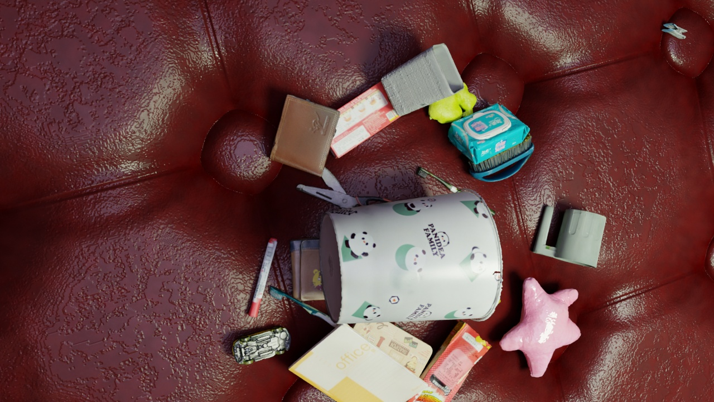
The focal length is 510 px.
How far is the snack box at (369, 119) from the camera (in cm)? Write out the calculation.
Edges: (330, 147), (392, 106)
Physical size ~ 13.8 cm
Apparent size = sqrt((392 - 330)**2 + (147 - 106)**2) = 74 px
Distance from the camera = focal length * physical size / apparent size = 510 * 13.8 / 74 = 95.1 cm
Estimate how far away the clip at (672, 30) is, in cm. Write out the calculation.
Edges: (663, 25), (685, 36)
Physical size ~ 5.4 cm
Apparent size = sqrt((685 - 663)**2 + (36 - 25)**2) = 25 px
Distance from the camera = focal length * physical size / apparent size = 510 * 5.4 / 25 = 110.2 cm
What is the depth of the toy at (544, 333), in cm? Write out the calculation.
Edges: (568, 288), (533, 377)
Physical size ~ 19.2 cm
Apparent size = sqrt((568 - 533)**2 + (377 - 288)**2) = 96 px
Distance from the camera = focal length * physical size / apparent size = 510 * 19.2 / 96 = 102.0 cm
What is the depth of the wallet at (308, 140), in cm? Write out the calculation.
Edges: (312, 102), (292, 167)
Physical size ~ 12.1 cm
Apparent size = sqrt((312 - 292)**2 + (167 - 102)**2) = 68 px
Distance from the camera = focal length * physical size / apparent size = 510 * 12.1 / 68 = 90.8 cm
